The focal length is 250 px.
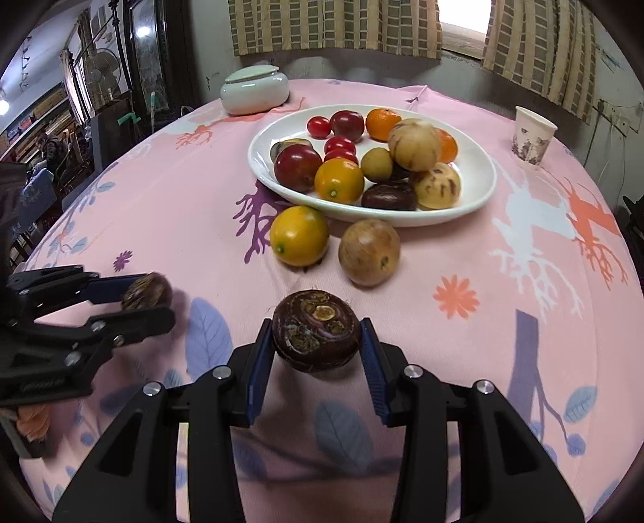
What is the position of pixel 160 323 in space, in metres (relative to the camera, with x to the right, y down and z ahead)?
(-0.091, 0.035, 0.117)

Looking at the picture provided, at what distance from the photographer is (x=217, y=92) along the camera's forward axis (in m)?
1.121

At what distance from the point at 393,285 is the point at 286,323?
0.081 metres

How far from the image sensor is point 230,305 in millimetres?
154

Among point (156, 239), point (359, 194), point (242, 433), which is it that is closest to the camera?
point (242, 433)

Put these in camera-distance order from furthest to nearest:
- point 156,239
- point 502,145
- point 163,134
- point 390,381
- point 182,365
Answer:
point 163,134 → point 502,145 → point 156,239 → point 182,365 → point 390,381

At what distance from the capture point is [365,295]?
0.153 m

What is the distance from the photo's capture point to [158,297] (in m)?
0.124

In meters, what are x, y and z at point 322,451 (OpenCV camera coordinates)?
(0.002, 0.095, 0.098)

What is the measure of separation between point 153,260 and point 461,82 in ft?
3.516

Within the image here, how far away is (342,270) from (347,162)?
0.080 metres

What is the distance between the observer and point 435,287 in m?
0.152

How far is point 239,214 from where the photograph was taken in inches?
8.28

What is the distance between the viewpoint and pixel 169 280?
171 mm

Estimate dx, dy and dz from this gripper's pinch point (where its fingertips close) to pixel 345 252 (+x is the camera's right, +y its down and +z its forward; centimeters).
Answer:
(1.4, -4.3, 1.5)

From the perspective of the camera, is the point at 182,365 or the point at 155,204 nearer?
the point at 182,365

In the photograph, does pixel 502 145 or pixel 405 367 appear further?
pixel 502 145

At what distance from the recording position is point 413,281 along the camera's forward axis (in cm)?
15.6

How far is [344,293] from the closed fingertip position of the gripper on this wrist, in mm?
35

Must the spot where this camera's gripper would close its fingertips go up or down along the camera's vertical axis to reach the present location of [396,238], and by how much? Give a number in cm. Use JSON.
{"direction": "up", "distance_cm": 5.1}

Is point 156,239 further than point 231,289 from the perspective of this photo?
Yes

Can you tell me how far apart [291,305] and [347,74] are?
109.3 centimetres

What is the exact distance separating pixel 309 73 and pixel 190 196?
1019mm

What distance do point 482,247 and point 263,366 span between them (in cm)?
18.2

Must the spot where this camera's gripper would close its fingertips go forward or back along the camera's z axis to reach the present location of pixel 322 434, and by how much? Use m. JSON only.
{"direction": "back", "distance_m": 0.025}

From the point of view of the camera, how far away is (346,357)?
10.2 cm

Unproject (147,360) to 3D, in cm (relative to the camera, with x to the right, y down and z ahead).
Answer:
(-11.7, 6.7, 13.0)
